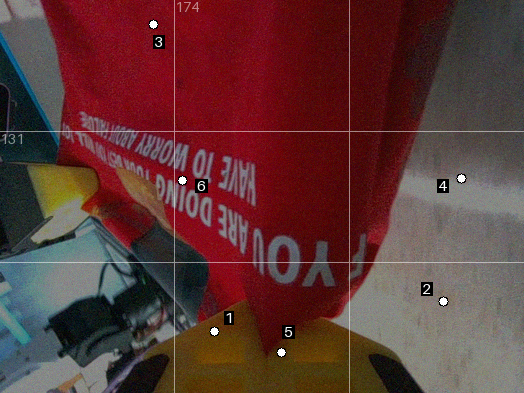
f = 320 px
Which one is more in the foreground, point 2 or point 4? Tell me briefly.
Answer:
Of point 2 and point 4, the camera is closer to point 4.
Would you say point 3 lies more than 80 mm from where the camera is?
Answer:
yes
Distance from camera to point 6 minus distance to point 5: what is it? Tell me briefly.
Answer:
The difference in camera distance, point 6 minus point 5, is 77 mm.
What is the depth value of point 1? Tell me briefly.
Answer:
Measured from the camera, point 1 is 73 mm away.
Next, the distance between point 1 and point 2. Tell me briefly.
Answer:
Measured in 3D, the distance from point 1 to point 2 is 104 mm.
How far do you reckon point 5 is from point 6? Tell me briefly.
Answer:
The real-world distance between point 5 and point 6 is approximately 94 mm.
